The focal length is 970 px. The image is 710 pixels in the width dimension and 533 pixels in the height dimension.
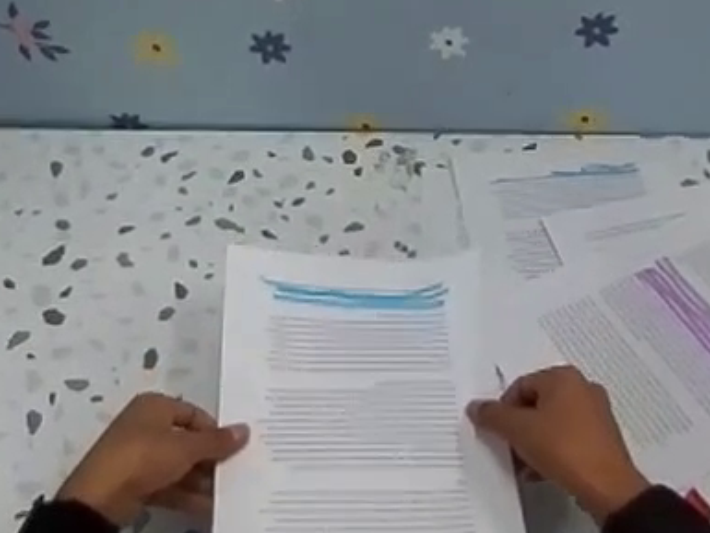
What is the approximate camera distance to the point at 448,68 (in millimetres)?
902

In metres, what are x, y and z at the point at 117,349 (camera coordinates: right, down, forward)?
(-0.199, 0.069, 0.812)

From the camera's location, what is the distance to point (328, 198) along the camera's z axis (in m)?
0.910

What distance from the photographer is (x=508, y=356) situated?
80.0 centimetres

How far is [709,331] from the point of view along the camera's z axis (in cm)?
81.8

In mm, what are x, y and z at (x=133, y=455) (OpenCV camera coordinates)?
(-137, 117, 604)

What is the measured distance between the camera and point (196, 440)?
26.11 inches

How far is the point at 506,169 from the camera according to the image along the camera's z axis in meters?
0.931

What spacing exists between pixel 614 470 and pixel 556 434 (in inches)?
1.69

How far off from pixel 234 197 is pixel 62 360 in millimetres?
220

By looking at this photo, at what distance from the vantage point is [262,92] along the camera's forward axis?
93.0 cm

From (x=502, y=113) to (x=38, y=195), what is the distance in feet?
1.482

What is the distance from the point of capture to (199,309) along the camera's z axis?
83.3cm

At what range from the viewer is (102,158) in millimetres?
944

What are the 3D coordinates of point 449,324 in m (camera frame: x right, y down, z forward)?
(0.075, 0.046, 0.775)
